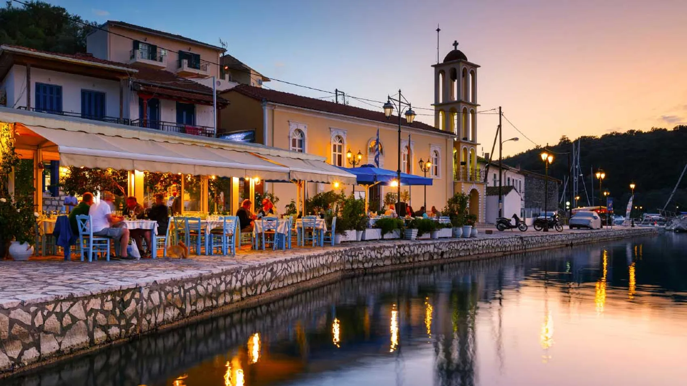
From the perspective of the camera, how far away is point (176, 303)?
27.4 feet

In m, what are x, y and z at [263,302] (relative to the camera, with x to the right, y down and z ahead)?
(-1.43, 1.95, 10.72)

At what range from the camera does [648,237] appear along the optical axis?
4331 cm

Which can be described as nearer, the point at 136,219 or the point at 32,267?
the point at 32,267

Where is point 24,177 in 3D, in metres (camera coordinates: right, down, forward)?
(-5.92, -0.30, 11.15)

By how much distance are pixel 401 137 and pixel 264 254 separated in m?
21.7

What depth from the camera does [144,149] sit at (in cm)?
1219

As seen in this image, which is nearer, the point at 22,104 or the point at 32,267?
the point at 32,267

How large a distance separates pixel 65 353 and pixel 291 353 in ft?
8.30

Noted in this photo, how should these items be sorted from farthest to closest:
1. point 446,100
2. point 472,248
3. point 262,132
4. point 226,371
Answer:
point 446,100
point 262,132
point 472,248
point 226,371

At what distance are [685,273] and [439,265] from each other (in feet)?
24.3

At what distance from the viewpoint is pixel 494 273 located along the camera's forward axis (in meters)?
17.0

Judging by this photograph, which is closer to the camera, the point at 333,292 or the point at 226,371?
the point at 226,371

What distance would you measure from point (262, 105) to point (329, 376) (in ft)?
68.8

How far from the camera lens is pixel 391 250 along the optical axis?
56.5 ft

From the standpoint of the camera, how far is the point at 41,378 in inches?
233

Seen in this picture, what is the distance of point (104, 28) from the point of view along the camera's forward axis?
35594 mm

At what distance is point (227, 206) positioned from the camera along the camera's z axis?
72.6 ft

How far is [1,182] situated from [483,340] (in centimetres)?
880

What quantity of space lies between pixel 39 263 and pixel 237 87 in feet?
62.1

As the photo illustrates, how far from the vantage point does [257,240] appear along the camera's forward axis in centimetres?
1450

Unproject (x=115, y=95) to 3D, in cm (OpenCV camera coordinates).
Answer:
(-1002, -431, 2645)

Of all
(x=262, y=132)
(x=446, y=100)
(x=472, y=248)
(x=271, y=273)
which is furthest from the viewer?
(x=446, y=100)
